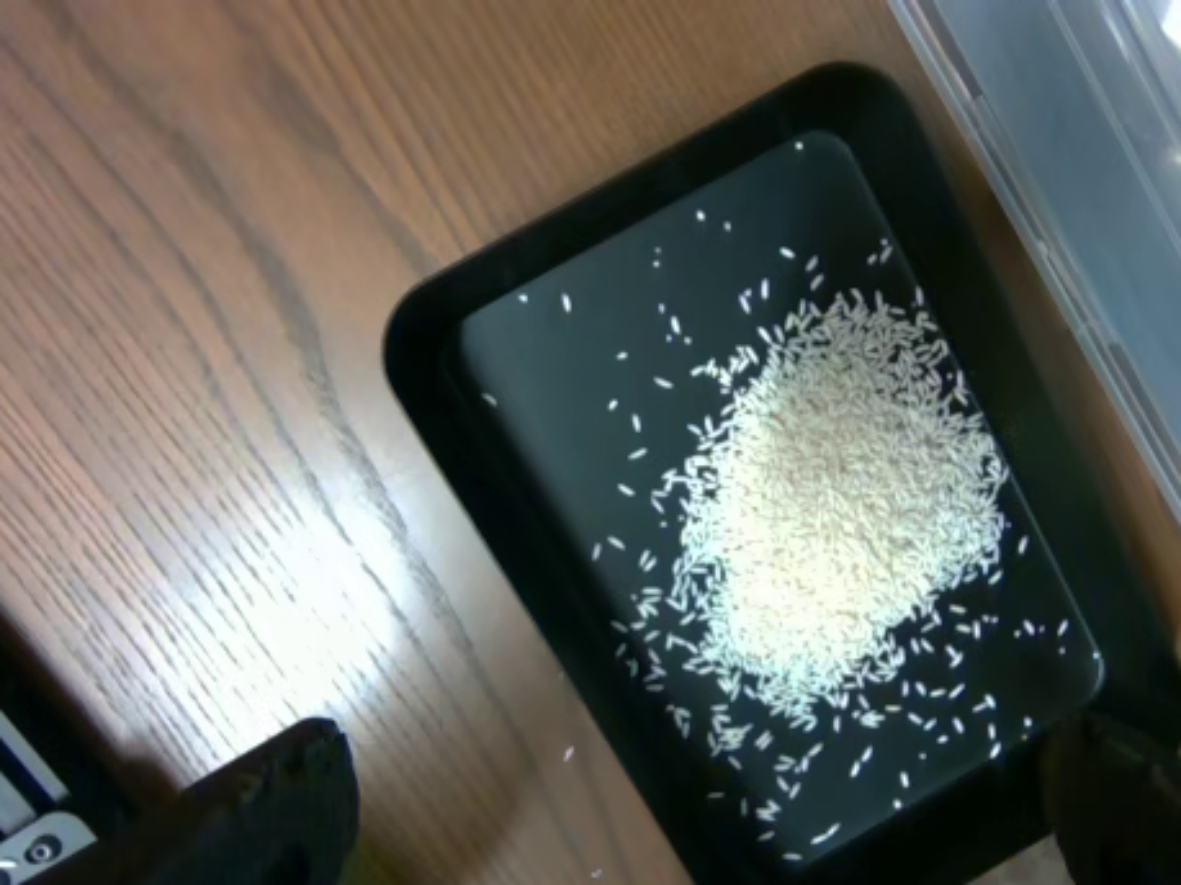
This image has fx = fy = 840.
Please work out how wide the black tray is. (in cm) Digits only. 19.8
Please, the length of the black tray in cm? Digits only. 29.1
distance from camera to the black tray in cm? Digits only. 29.8
